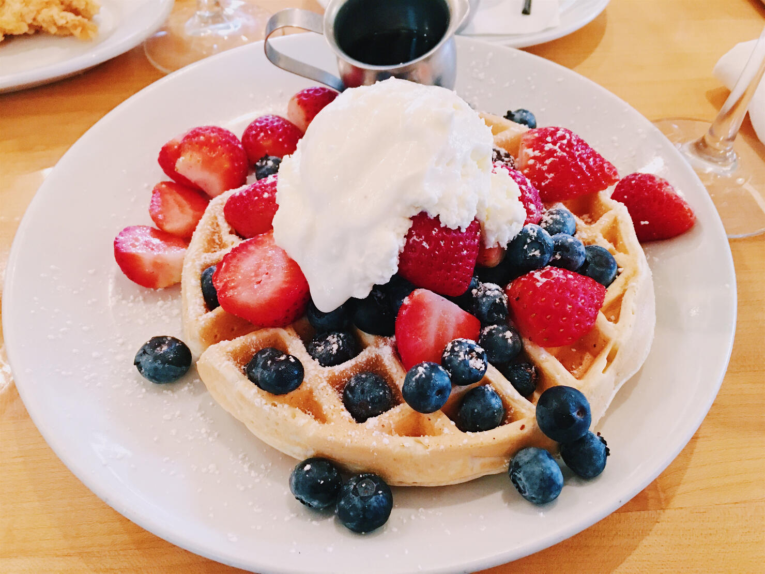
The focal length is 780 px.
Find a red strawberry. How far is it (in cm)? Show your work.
Position in the image: (554, 305)
Edges: (508, 306), (602, 304)
Size in pixels = √((602 - 508)² + (306 - 304)²) = 94 px
Real size ≈ 3.4 cm
Distance = focal length × real size / size in pixels = 780 × 3.4 / 94 = 28.2 cm
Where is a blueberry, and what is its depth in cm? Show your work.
Position in the image: (364, 503)
Edges: (350, 529), (379, 476)
Size in pixels = √((379 - 350)² + (529 - 476)²) = 60 px
Real size ≈ 2.0 cm
Distance = focal length × real size / size in pixels = 780 × 2.0 / 60 = 26.0 cm
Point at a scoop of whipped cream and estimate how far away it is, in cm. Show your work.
Position in the image: (385, 183)
Edges: (277, 243), (489, 129)
Size in pixels = √((489 - 277)² + (243 - 129)²) = 241 px
Real size ≈ 8.5 cm
Distance = focal length × real size / size in pixels = 780 × 8.5 / 241 = 27.5 cm
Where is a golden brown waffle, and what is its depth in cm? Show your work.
Position in the image: (404, 426)
Edges: (209, 388), (648, 342)
Size in pixels = √((648 - 209)² + (388 - 342)²) = 441 px
Real size ≈ 16.2 cm
Distance = focal length × real size / size in pixels = 780 × 16.2 / 441 = 28.7 cm
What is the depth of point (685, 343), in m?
0.313
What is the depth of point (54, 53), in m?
0.450
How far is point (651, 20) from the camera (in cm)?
50.1
